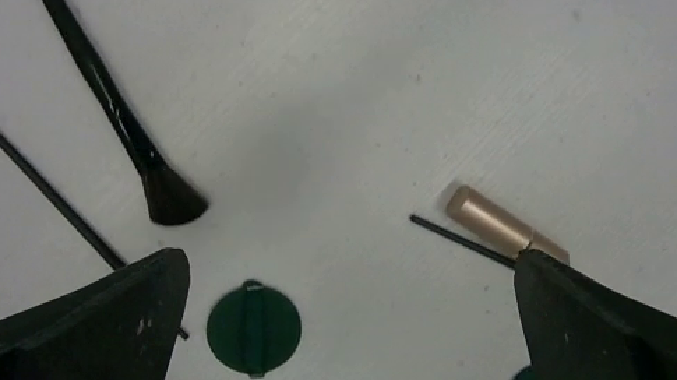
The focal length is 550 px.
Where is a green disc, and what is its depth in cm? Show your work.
Location: (253, 329)
Edge pixels: (213, 309), (295, 350)
Apparent size = √((295 − 213)² + (350 − 309)²) = 92 px
True size ≈ 5.3 cm
Depth = focal length × true size / apparent size = 550 × 5.3 / 92 = 31.7 cm
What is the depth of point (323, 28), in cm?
29.3
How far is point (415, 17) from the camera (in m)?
0.300
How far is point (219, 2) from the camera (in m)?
0.282
